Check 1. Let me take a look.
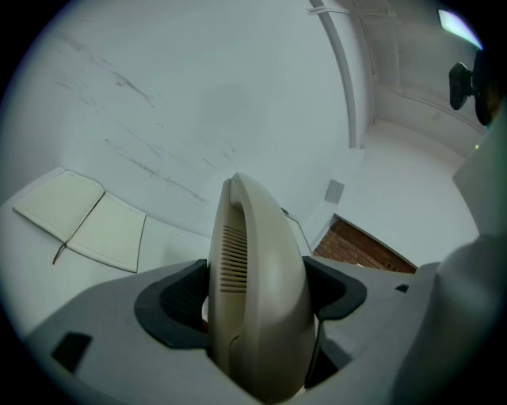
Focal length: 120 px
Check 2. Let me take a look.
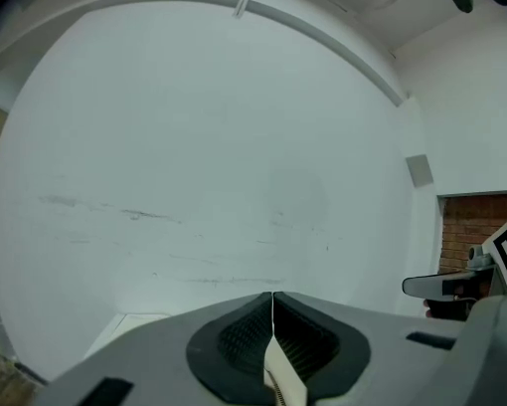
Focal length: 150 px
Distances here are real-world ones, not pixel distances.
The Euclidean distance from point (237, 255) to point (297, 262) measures 198 millimeters.
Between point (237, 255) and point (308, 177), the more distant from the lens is point (308, 177).
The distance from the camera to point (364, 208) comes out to 547 millimeters.
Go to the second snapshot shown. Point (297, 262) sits 443 millimeters from the camera.
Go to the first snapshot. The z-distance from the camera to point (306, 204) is 942 millimeters.
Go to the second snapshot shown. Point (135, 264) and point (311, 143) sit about 668 millimeters from each other.
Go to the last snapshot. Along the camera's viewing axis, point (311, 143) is 506 millimeters out.
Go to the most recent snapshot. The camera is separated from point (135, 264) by 331 millimeters.
